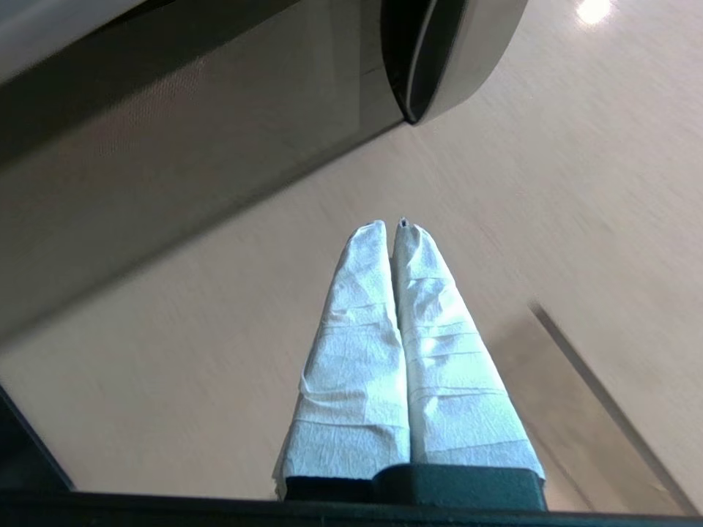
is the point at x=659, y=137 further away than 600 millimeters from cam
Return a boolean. False
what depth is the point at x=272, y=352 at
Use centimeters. 37 centimeters.
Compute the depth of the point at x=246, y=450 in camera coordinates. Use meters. 0.37 meters.
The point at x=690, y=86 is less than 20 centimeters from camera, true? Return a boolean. False
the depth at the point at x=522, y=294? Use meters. 0.38 meters.
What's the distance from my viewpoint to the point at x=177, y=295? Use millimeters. 369 millimeters.
